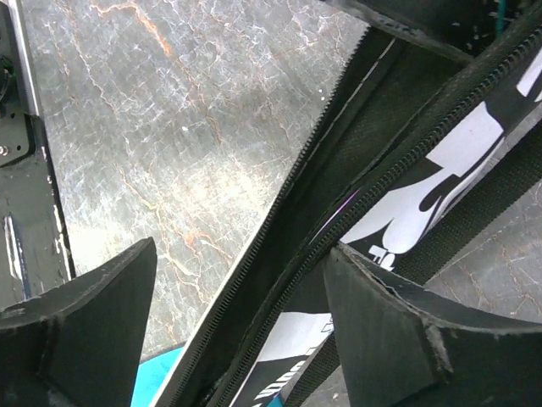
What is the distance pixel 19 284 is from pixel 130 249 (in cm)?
34.8

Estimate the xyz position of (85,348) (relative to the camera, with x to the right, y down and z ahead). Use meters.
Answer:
(-0.042, 0.033, 0.079)

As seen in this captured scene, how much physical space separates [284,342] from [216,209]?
0.592 ft

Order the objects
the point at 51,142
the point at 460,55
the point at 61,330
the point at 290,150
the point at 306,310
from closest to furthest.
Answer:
1. the point at 61,330
2. the point at 460,55
3. the point at 306,310
4. the point at 290,150
5. the point at 51,142

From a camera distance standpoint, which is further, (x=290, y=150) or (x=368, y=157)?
(x=290, y=150)

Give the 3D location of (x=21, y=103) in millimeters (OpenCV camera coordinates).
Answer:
(-278, -112, 386)

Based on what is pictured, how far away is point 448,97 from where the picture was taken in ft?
0.424

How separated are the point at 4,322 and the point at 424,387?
79mm

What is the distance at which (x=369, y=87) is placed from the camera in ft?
0.450

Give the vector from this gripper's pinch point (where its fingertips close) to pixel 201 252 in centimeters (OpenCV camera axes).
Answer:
(-5.2, 2.8, 18.6)

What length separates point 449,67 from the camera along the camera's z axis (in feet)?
0.462

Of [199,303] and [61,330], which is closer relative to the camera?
[61,330]

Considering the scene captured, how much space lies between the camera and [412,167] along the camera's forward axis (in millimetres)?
137

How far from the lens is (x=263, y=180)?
12.82 inches

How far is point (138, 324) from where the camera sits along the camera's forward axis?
11.9cm

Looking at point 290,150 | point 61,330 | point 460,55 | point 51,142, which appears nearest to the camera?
point 61,330

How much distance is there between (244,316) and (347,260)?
0.069 meters

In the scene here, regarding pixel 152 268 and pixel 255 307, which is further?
pixel 255 307

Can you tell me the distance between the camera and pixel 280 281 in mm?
149

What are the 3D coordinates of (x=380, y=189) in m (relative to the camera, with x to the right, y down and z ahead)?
(0.039, -0.005, 0.135)

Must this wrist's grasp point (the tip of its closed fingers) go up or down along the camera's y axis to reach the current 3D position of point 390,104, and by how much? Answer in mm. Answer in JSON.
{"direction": "up", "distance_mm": 55}

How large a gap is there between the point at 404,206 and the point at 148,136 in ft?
0.910

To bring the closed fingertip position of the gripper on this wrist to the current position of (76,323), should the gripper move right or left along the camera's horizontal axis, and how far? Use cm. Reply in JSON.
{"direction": "left", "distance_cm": 2.8}

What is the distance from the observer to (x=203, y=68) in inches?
13.75

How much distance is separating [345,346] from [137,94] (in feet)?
1.089

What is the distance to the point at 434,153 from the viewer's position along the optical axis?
0.141 m

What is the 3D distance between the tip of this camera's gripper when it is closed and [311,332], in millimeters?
66
